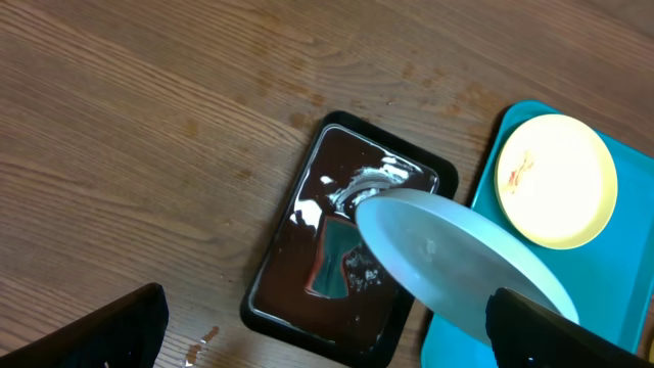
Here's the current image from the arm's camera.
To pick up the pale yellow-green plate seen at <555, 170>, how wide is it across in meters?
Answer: 0.186 m.
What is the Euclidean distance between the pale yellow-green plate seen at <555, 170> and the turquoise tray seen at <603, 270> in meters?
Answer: 0.163 m.
